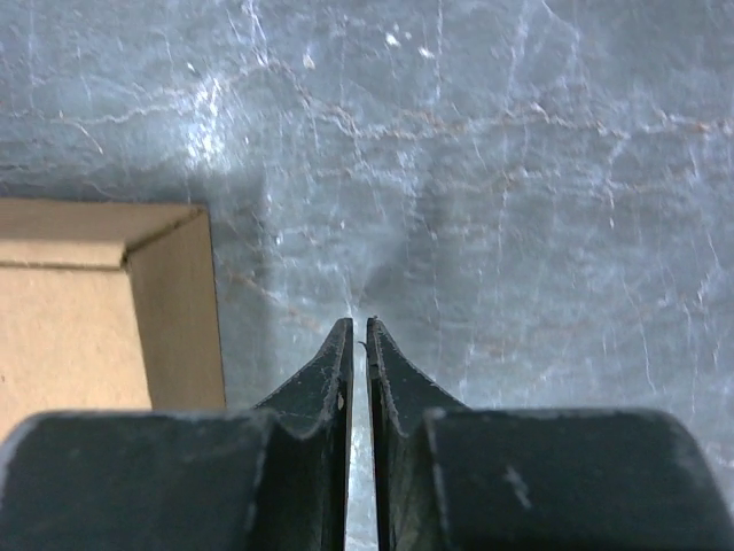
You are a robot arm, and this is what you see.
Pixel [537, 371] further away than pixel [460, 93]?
Yes
